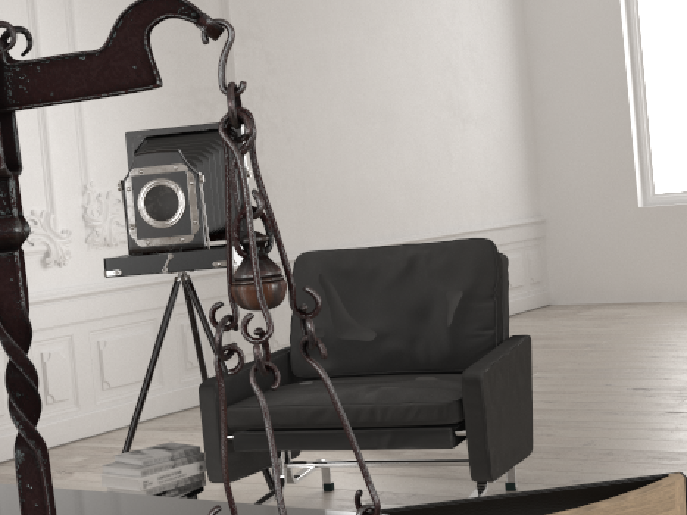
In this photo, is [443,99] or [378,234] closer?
[378,234]

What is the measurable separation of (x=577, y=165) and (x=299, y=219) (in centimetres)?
395

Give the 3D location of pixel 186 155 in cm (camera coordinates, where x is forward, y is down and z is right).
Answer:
(516, -41, -63)

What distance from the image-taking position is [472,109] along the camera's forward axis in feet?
36.2

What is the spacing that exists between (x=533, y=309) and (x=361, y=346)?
277 inches

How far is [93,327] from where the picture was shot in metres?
6.98

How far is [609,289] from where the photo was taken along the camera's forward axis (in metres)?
11.8

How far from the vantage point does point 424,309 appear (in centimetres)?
490

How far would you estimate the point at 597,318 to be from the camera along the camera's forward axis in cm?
1064

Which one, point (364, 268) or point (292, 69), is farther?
point (292, 69)

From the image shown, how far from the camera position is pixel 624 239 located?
11691 mm

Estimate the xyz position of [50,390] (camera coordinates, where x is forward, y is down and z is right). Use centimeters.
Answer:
(668, 69, -152)

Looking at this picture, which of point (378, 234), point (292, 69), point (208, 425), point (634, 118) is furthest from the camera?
point (634, 118)

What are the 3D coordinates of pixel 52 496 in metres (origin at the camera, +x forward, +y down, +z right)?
(0.89, 0.17, -0.20)

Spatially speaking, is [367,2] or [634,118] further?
[634,118]

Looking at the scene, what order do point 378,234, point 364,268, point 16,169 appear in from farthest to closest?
1. point 378,234
2. point 364,268
3. point 16,169

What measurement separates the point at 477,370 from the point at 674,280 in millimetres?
7746

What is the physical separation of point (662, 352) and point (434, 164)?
8.89ft

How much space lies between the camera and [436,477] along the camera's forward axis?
534 cm

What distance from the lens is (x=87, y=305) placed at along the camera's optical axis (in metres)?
6.93

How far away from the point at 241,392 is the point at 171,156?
998 millimetres

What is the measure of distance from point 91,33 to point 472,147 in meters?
4.60

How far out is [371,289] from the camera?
4.99m
